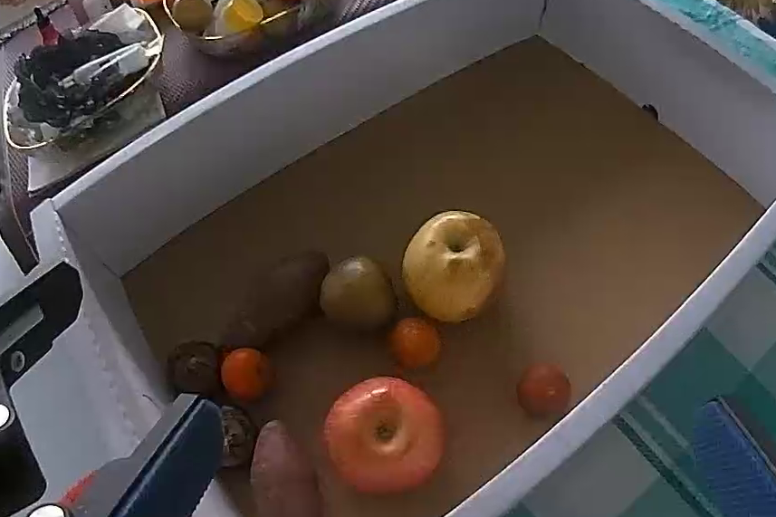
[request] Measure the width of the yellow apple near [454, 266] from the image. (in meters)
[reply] 0.060 meters
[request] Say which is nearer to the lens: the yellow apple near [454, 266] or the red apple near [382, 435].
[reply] the red apple
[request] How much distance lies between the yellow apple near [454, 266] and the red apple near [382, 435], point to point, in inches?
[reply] 4.2 inches
